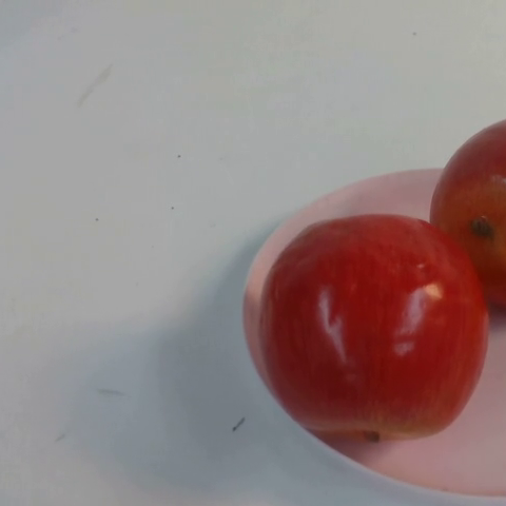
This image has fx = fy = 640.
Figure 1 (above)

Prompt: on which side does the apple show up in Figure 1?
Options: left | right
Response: right

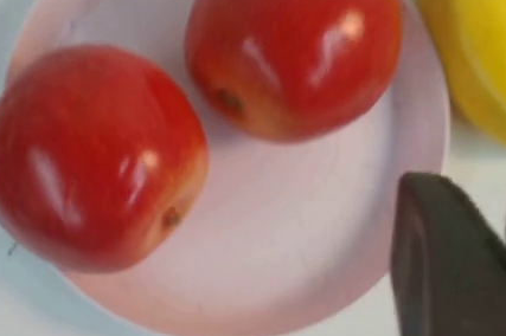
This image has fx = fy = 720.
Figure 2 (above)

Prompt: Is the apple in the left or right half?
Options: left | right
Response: left

